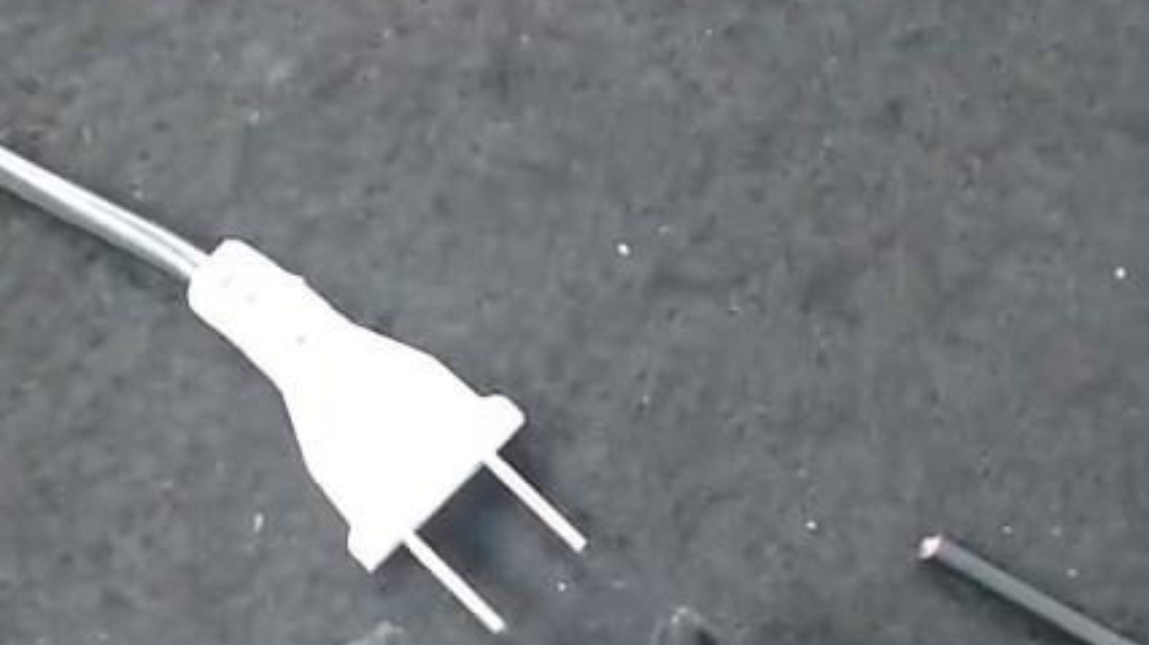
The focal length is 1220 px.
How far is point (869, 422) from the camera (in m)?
0.14
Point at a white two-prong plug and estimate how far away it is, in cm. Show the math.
Position in the image: (392, 430)
Endpoints: (334, 504), (423, 353)
Size in the image = √((423 − 334)² + (504 − 353)²) = 175 px
True size ≈ 2.0 cm
Distance from the camera = focal length × true size / size in the image = 1220 × 2.0 / 175 = 13.9 cm
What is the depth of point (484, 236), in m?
0.15
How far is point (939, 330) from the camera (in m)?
0.14
